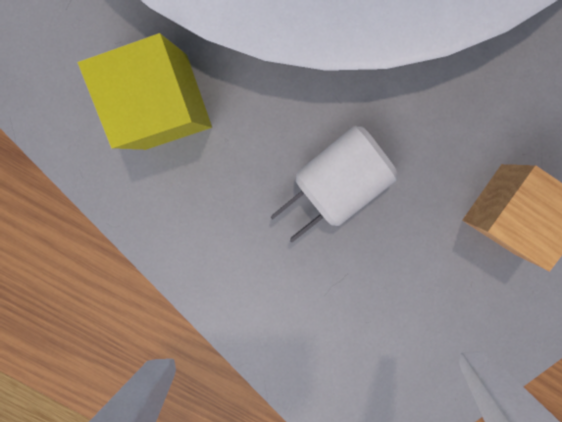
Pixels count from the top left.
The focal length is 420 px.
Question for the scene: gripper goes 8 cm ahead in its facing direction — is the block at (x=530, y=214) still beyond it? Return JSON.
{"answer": false}

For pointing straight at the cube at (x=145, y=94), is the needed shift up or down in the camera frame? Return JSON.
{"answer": "up"}

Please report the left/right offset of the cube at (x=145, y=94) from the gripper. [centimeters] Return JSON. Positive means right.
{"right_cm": -6.0}

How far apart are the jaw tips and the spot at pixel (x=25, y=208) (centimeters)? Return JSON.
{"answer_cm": 15.4}

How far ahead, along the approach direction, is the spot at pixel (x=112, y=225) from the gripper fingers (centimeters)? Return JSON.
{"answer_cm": 7.9}

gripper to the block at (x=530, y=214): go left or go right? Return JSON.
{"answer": "right"}

